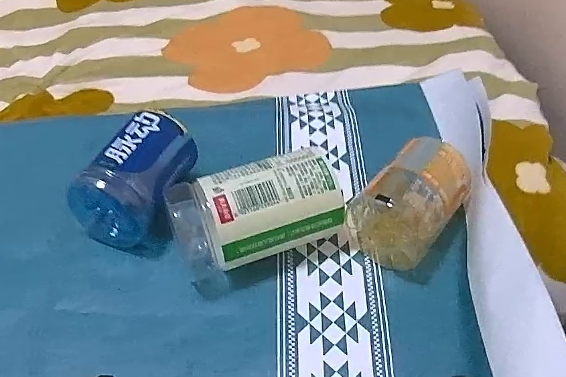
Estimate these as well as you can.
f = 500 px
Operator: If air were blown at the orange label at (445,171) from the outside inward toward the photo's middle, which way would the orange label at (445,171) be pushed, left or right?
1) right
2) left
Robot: 2)
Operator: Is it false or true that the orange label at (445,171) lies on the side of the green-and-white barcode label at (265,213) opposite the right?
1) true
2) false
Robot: 2)
